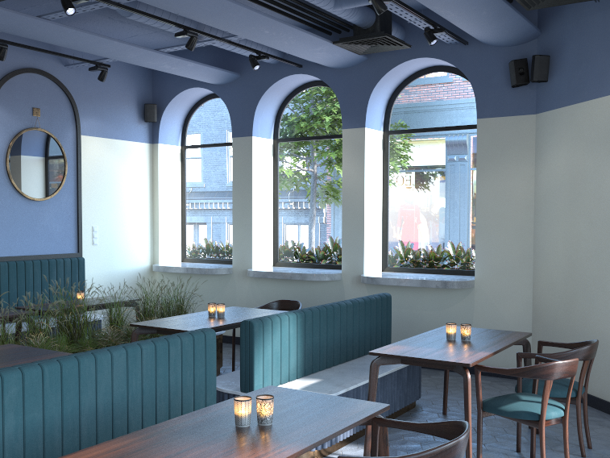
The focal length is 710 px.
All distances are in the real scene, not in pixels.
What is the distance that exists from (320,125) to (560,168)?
10.7 ft

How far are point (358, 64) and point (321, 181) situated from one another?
5.19 ft

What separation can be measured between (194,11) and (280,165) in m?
3.60

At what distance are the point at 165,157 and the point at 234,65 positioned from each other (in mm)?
1735

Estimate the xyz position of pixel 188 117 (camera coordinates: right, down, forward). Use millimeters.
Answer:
(-1666, -1600, 10243)

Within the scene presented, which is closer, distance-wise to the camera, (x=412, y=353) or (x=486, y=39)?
(x=412, y=353)

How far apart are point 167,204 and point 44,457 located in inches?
273

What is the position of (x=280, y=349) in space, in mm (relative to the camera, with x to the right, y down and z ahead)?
(-173, 861, 5081)

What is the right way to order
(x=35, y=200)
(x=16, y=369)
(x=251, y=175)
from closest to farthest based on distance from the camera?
(x=16, y=369) → (x=35, y=200) → (x=251, y=175)

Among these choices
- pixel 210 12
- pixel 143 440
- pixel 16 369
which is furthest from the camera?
pixel 210 12

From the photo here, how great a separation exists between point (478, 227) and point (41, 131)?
201 inches

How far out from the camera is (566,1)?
588 cm

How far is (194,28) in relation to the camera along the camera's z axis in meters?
7.41

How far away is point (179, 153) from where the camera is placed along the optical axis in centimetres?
1030

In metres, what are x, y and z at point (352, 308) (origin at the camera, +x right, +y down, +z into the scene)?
(0.40, 0.67, 6.00)

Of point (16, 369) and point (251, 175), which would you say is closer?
point (16, 369)

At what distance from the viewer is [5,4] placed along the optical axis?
752cm

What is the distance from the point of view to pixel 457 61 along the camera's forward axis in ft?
25.2

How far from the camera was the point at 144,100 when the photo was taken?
9.84 m

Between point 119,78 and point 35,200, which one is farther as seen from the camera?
point 119,78

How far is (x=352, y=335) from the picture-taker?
6.00m

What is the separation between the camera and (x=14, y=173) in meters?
8.05

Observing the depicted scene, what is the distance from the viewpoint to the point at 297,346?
5269 millimetres
